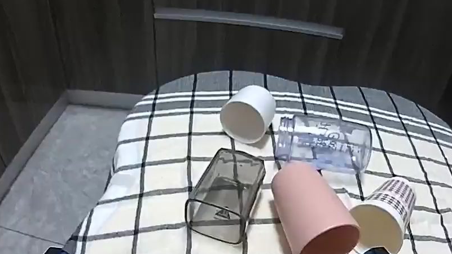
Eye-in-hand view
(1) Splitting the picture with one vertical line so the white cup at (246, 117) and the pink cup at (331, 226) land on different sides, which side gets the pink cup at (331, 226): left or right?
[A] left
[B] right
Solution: [B] right
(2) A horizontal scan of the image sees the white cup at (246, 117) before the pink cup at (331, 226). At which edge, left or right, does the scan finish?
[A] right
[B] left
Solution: [A] right
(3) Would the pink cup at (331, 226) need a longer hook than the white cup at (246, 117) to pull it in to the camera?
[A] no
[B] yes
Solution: [A] no
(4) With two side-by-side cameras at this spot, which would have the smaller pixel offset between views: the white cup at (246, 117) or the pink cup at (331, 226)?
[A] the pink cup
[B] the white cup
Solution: [B] the white cup
